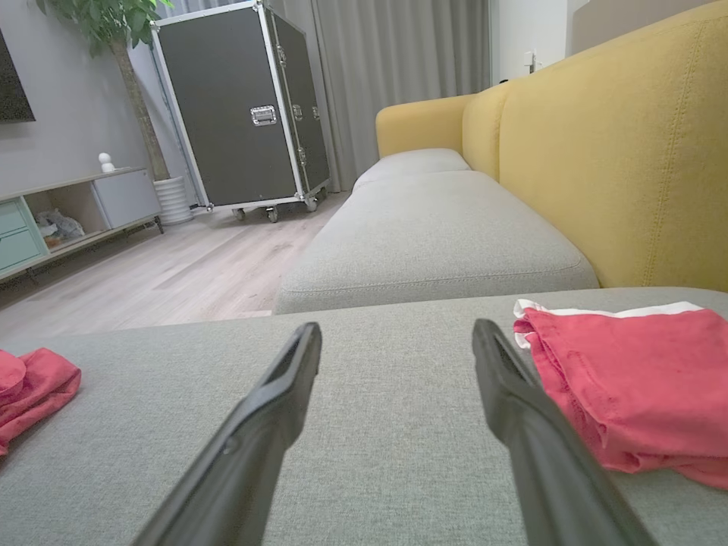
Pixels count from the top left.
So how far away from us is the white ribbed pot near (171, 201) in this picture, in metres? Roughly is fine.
The camera is 3.11 m from the white ribbed pot near (171, 201).
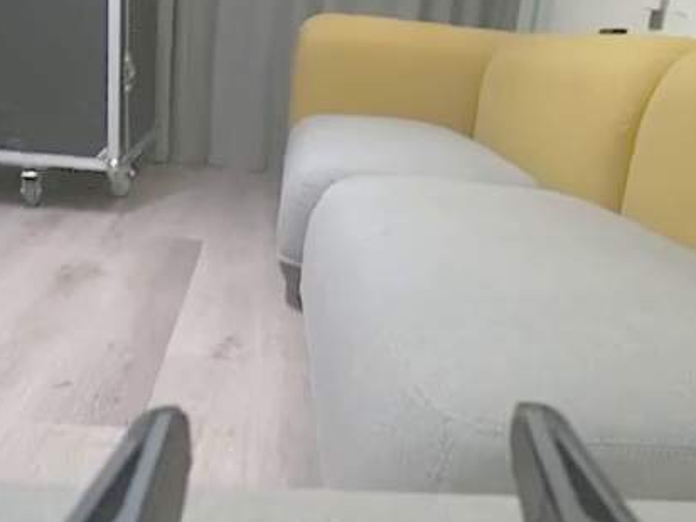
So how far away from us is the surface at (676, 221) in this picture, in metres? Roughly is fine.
The camera is 1.45 m from the surface at (676, 221).
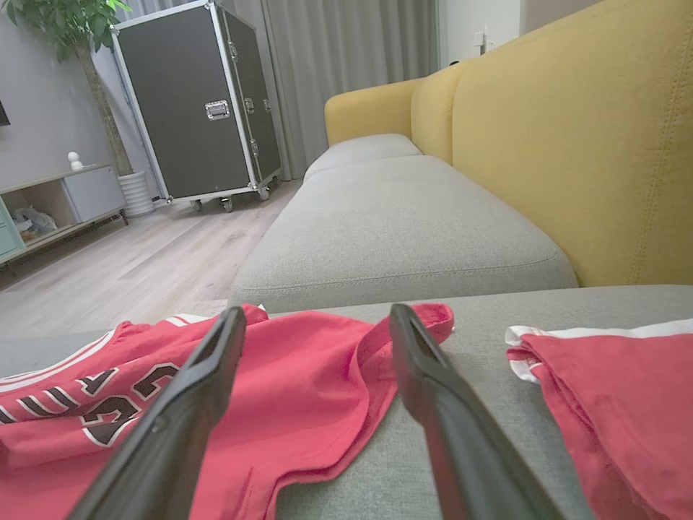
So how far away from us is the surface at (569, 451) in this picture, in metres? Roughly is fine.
The camera is 0.17 m from the surface at (569, 451).
